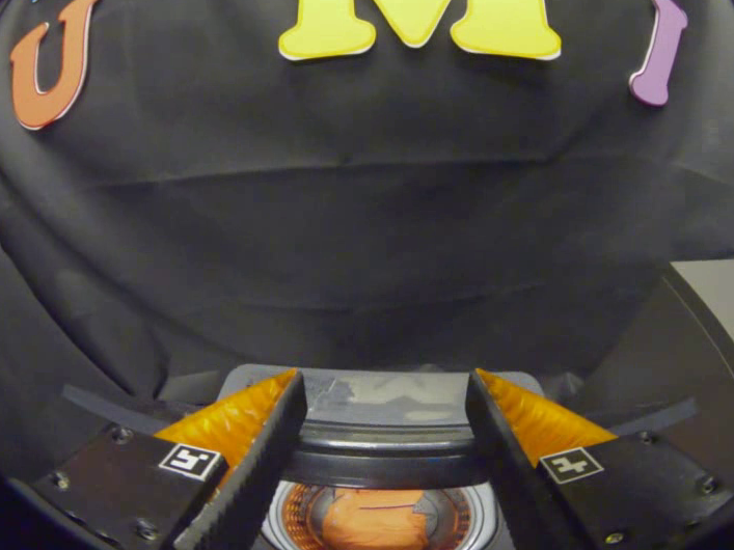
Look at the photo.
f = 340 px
the spot at (x=663, y=122) z-depth (centimeters): 35.0
the spot at (x=490, y=419)/the spot at (x=185, y=84) farther from lens: spot at (x=185, y=84)
lens-to-spot at (x=248, y=27) distance (centimeters): 27.3
far object the spot at (x=349, y=196) vs the spot at (x=528, y=294): spot at (x=528, y=294)
the spot at (x=205, y=196) depth value (centimeters): 46.3
the spot at (x=663, y=122) to the spot at (x=185, y=84) straight line (centimeters): 78.3
